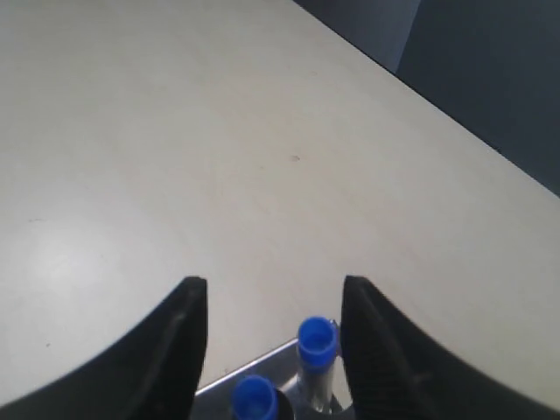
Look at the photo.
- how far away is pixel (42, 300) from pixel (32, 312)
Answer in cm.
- Around 0.8 centimeters
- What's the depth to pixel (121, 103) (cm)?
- Around 40.0 centimeters
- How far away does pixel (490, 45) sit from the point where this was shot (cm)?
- Around 72.0 centimeters
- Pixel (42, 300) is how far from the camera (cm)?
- Around 25.7 centimeters
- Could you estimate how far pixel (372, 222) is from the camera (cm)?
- Around 33.8 centimeters
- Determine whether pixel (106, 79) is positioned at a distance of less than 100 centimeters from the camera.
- Yes
